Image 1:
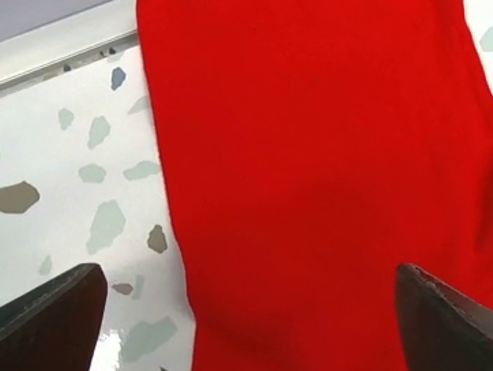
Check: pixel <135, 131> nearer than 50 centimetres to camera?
yes
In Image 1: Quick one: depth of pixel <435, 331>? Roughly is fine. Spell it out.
eleven centimetres
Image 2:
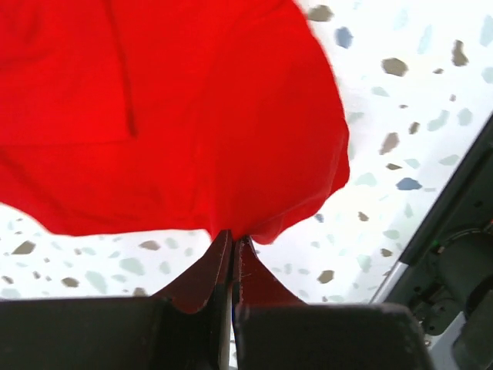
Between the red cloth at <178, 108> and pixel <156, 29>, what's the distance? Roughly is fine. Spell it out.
six centimetres
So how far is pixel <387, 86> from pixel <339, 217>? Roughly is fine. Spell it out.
twelve centimetres
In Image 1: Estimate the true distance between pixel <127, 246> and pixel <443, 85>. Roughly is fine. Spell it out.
seventeen centimetres
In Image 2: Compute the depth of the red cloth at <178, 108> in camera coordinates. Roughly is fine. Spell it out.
twenty-six centimetres
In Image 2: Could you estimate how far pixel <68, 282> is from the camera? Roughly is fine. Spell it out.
thirty-four centimetres
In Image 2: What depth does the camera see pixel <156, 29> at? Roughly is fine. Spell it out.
twenty-three centimetres
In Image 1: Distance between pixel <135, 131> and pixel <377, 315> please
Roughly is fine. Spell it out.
fourteen centimetres
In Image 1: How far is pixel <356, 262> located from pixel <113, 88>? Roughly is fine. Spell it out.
fourteen centimetres
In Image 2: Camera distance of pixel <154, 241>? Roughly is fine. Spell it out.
thirty-one centimetres
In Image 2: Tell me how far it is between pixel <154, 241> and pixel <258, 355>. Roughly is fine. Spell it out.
thirty centimetres
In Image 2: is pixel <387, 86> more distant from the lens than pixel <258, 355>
yes
